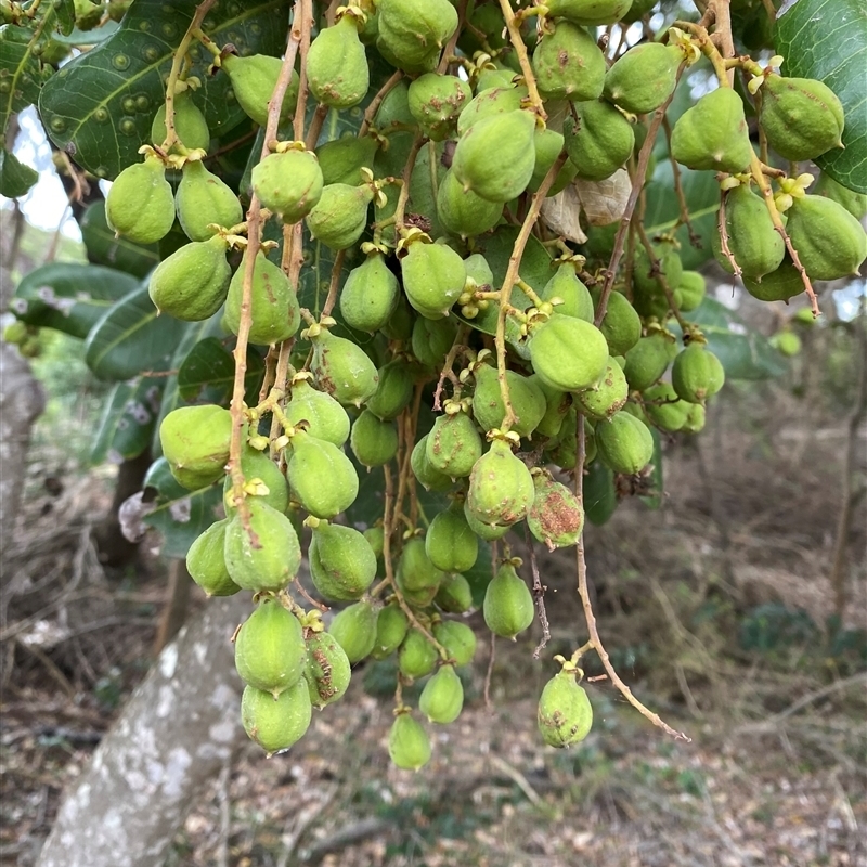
How far away does the dark green leaf at (69, 296) sit from the point where this was shot in inches? Digits only.
20
Checking: how far is the green fruit at (263, 302) from the dark green leaf at (69, 296) in inches? Digits only.
11
Before I pick it up, is the dark green leaf at (69, 296) wider than 2 inches? (yes/no)
No
